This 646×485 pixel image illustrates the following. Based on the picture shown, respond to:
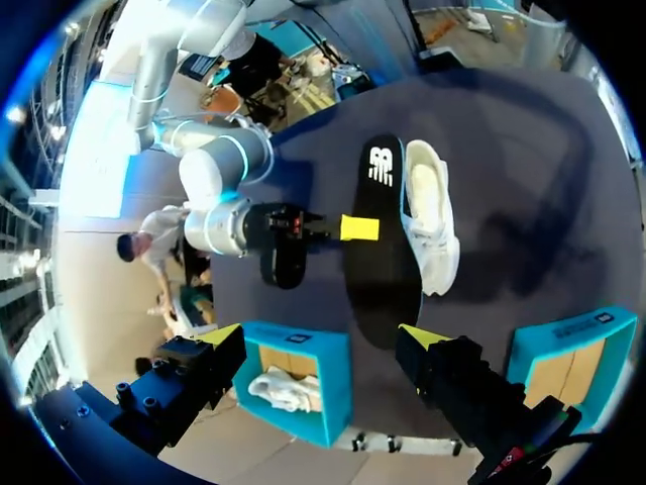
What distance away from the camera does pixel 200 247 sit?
0.370 metres

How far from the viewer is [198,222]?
1.146 feet

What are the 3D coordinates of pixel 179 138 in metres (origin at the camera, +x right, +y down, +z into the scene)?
(-0.313, -0.239, 0.349)

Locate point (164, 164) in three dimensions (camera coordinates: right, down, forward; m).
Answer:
(-1.494, -0.790, 1.507)

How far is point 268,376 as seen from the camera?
57.1cm

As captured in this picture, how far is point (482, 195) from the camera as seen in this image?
13.27 inches

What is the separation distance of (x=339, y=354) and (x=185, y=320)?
1.408 metres

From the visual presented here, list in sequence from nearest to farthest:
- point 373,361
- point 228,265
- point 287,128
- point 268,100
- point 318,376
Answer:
point 318,376 < point 373,361 < point 287,128 < point 228,265 < point 268,100

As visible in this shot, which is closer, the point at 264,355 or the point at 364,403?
the point at 364,403

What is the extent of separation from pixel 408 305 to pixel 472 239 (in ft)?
0.900

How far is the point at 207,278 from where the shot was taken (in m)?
1.486

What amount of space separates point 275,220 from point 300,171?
0.425 metres

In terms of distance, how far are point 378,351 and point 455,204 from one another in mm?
377

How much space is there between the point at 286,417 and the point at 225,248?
0.549 m

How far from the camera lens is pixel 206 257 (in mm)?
1363

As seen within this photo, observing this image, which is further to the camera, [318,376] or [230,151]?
[318,376]

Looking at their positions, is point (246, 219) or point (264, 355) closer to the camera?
point (246, 219)

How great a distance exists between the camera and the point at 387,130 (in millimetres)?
452

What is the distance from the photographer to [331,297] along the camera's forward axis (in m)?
0.536

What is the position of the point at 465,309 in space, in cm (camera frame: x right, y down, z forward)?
(29.9, 12.9, 35.6)

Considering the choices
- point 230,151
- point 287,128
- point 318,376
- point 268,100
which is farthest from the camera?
point 268,100

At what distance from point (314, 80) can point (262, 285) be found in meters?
1.879

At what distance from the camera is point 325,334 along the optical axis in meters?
0.515
